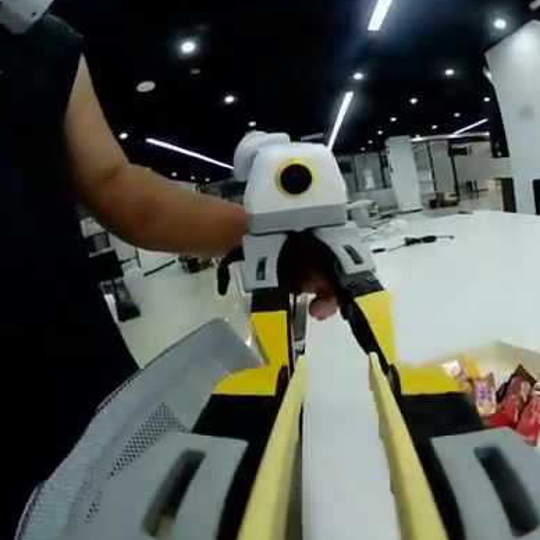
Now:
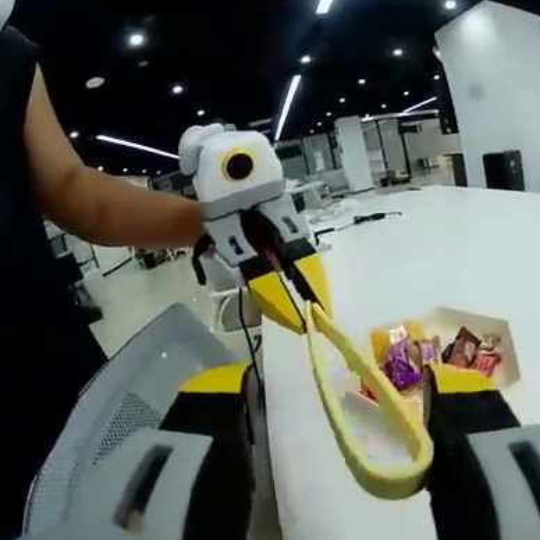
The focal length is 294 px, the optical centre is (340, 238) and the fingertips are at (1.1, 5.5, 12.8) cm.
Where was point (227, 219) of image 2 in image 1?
[278, 236]
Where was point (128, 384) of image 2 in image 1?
[158, 398]
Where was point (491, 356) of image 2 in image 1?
out of view
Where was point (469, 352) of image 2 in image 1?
[525, 393]
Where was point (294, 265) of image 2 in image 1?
[354, 302]
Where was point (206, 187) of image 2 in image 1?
[257, 198]
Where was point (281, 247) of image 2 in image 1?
[341, 277]
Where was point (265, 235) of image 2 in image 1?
[322, 262]
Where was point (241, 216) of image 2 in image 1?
[293, 237]
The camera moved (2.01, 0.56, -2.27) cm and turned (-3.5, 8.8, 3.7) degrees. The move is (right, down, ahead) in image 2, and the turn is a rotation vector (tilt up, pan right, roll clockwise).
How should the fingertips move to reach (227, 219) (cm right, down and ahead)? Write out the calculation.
Match in image 1: (278, 236)
Lens distortion: too large to triangulate
Depth by eye ~ 23.7 cm
Right of the camera ~ -9.6 cm
Down from the camera ~ -1.7 cm
Offset = (right, down, depth) - fingertips = (-9.6, -1.7, 23.7) - (1.1, 5.5, 12.8) = (-10.7, -7.2, 10.9) cm
If I closed now, would that point be between the fingertips? no
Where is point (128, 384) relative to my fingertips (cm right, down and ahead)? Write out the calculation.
Match in image 1: (158, 398)
Lens distortion: too large to triangulate
Depth by eye ~ 20.7 cm
Right of the camera ~ -21.0 cm
Down from the camera ~ 14.5 cm
Offset = (right, down, depth) - fingertips = (-21.0, 14.5, 20.7) - (1.1, 5.5, 12.8) = (-22.1, 9.0, 7.9) cm
If I closed now, would that point be between the fingertips? no
